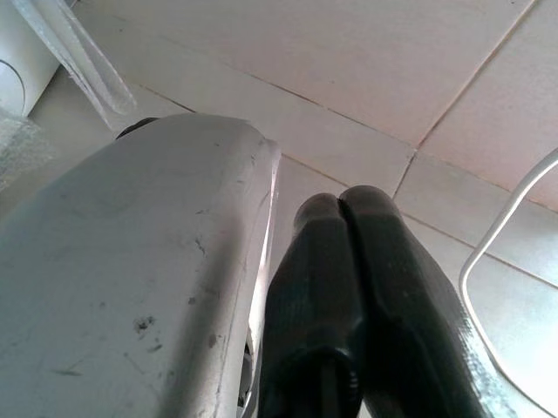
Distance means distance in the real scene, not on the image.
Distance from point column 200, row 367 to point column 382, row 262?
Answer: Around 4.1 cm.
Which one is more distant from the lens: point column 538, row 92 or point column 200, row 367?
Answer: Looks like point column 538, row 92.
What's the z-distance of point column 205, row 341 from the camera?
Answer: Approximately 7.2 cm.
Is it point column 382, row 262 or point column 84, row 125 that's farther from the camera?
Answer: Point column 84, row 125 is further away.
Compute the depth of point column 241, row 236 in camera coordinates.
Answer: Depth: 9.8 cm.
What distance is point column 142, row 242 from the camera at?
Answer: The depth is 8.8 cm.
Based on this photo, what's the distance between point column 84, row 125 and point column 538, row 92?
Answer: I get 47.1 cm.
